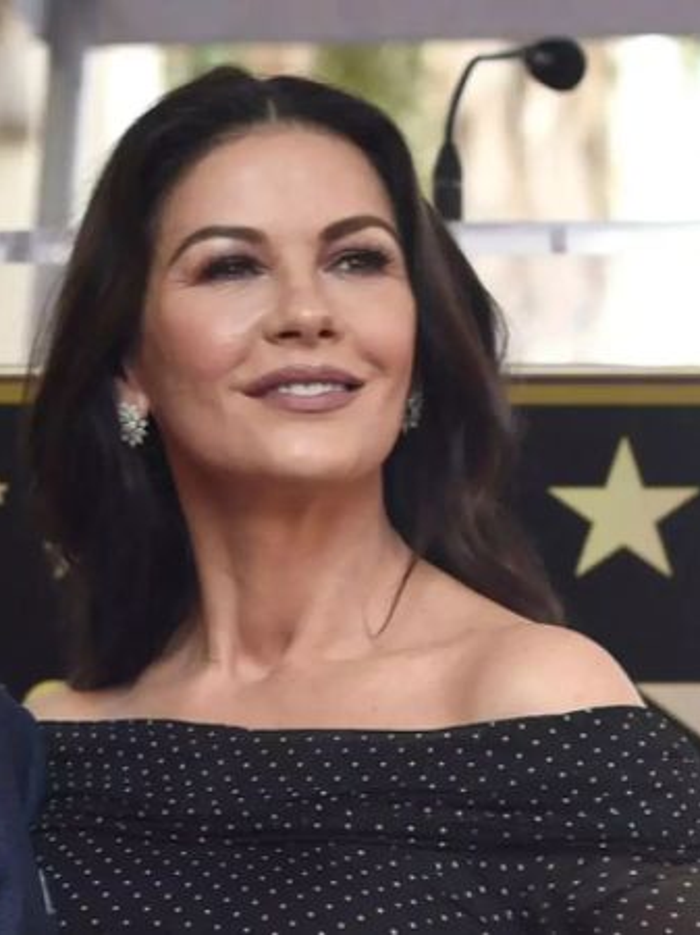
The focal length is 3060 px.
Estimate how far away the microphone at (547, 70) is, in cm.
370.9
